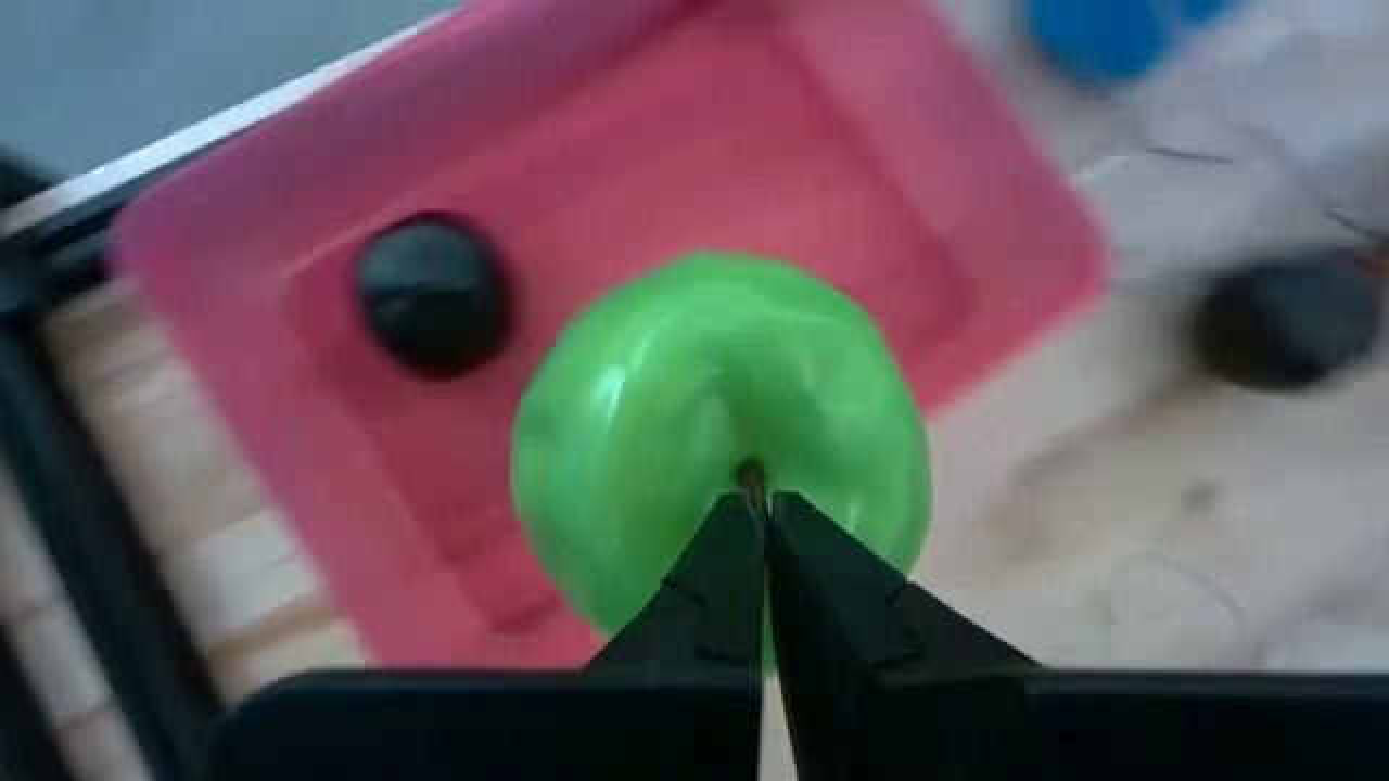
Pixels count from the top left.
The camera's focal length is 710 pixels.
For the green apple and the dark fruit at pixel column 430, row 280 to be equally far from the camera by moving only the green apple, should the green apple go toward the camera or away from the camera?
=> away from the camera
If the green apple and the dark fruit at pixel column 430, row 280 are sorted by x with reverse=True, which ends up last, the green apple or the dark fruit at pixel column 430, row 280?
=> the dark fruit
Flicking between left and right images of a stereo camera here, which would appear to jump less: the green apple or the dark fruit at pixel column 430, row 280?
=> the dark fruit
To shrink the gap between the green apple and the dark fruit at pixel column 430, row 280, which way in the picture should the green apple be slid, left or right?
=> left
